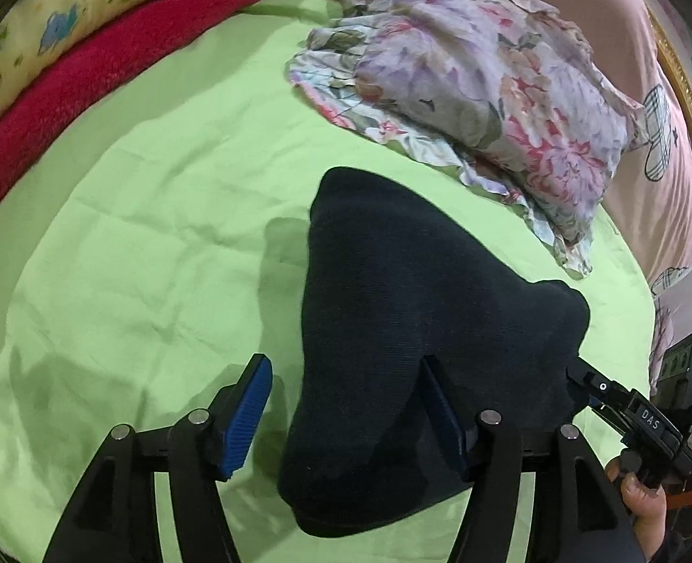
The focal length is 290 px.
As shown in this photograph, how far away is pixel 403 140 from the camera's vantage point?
0.225m

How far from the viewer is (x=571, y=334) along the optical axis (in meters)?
0.154

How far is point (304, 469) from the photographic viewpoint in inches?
3.53

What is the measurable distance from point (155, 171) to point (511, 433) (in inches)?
7.96

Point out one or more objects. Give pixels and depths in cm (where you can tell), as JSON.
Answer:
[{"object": "floral pillow", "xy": [480, 78], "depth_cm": 19.0}, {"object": "light green bedsheet", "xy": [139, 251], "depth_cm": 12.1}, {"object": "red rolled towel", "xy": [83, 83]}]

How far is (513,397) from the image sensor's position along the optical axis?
136mm

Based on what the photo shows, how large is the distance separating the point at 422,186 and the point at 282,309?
0.494ft

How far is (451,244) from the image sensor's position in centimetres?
11.7

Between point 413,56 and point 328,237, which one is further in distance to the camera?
point 413,56

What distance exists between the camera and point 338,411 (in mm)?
95

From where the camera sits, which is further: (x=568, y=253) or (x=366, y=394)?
(x=568, y=253)

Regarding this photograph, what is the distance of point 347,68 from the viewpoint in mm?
213

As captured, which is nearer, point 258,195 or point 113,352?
point 113,352

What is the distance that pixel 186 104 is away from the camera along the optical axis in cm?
15.3

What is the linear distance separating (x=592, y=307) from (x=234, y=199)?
0.474m

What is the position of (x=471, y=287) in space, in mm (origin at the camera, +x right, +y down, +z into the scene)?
(55, 2, 118)

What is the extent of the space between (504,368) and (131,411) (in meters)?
0.189

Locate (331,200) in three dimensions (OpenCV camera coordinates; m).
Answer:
(-0.006, -0.034, 0.117)
